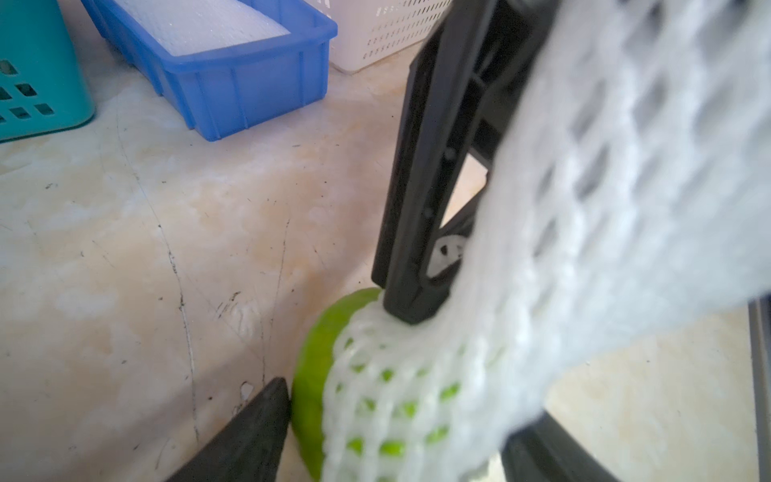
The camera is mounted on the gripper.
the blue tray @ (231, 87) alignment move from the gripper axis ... 11 centimetres to the left and 9 centimetres up
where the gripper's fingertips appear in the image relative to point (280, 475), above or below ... above
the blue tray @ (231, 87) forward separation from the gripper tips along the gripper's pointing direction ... 15 centimetres
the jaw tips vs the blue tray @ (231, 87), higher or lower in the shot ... lower
